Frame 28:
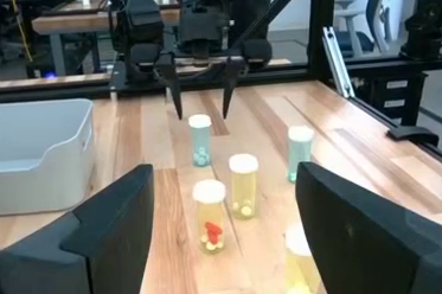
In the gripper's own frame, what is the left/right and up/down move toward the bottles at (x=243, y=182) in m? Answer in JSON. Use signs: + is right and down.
{"right_m": 0.04, "down_m": 0.13}
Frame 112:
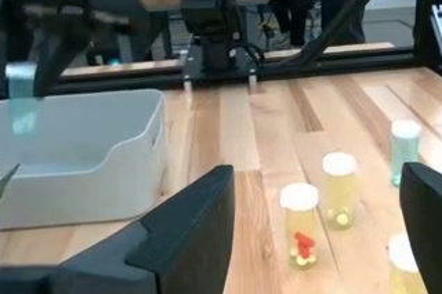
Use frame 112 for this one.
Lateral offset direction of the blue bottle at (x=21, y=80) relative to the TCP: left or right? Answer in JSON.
{"result": "left"}
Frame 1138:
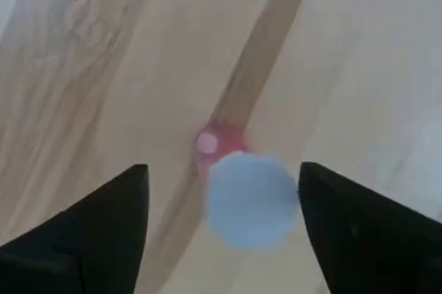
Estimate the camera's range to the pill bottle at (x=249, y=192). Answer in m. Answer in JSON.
{"result_m": 0.11}
